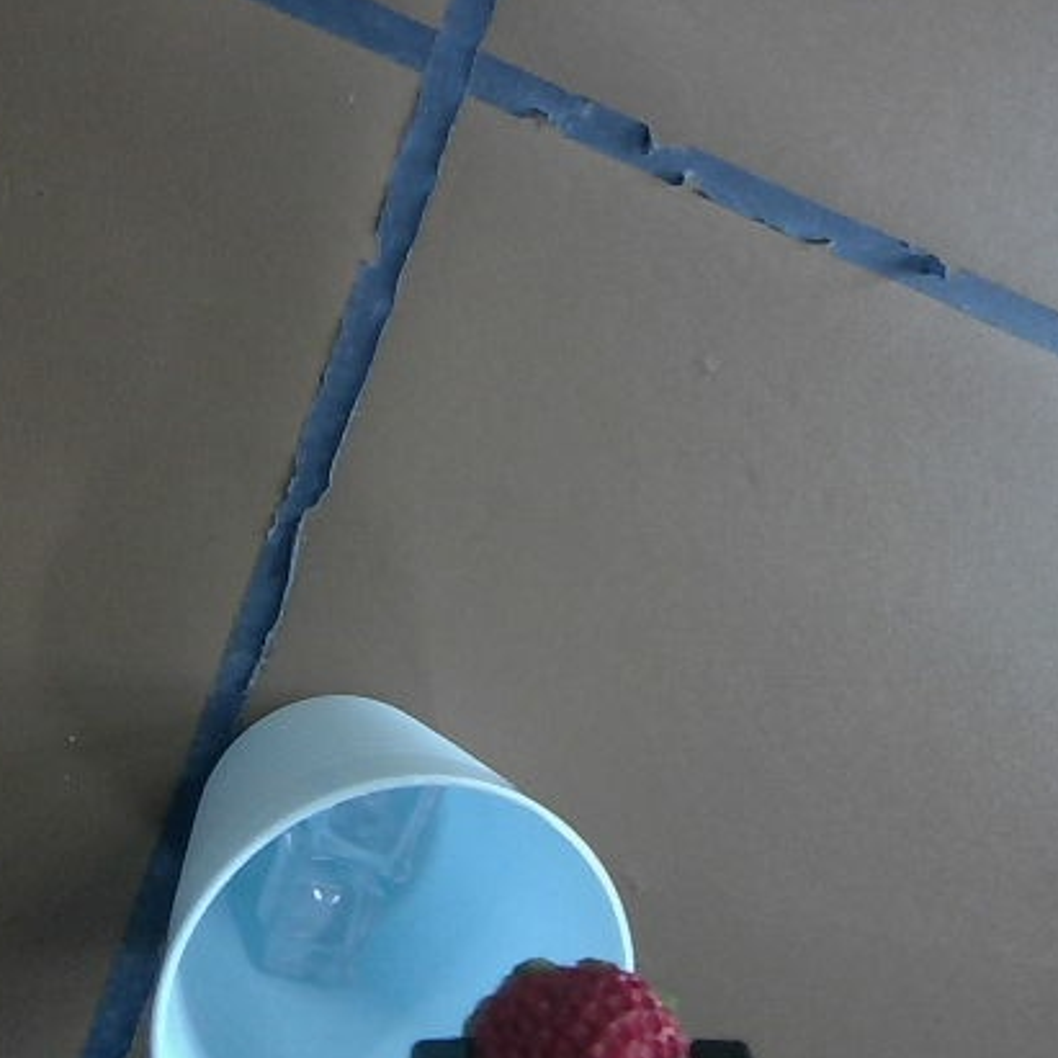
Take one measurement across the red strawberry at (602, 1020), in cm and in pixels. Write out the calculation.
Actual size ≈ 2.3 cm
Endpoints: (472, 1020), (675, 1020)
Size in pixels = 675 − 472 = 203 px
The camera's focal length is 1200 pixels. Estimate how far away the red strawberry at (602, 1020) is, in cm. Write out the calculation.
Depth = focal length × actual size / size in pixels = 1200 × 2.3 / 203 = 13.6 cm
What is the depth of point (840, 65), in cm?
28.1
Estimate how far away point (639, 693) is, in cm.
28.4
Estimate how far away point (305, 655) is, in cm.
26.1
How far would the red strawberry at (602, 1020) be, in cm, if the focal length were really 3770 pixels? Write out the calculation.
Depth = focal length × actual size / size in pixels = 3770 × 2.3 / 203 = 42.7 cm
